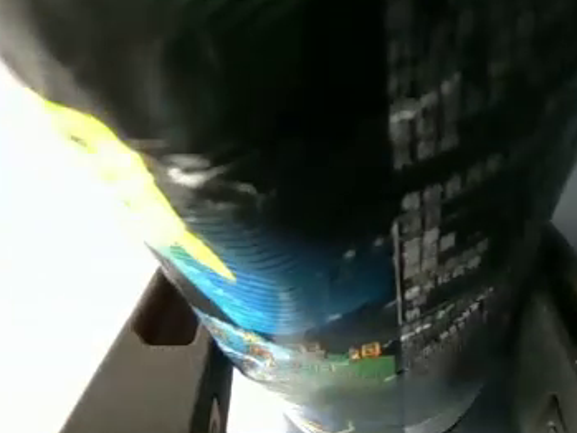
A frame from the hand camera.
The range from the camera to the surface at <42, 377> is 21.6 cm.
Comparing the surface at <4, 90> and the surface at <28, 202>, the smaller distance from the camera belongs to the surface at <28, 202>.
In the depth comparison of the surface at <53, 209> and the surface at <48, 339>, the closer one is the surface at <48, 339>.
The Euclidean distance from the surface at <28, 202> to the surface at <4, 90> measures 8.6 cm.
Seen from the camera, the surface at <17, 137> lies at a depth of 28.9 cm.
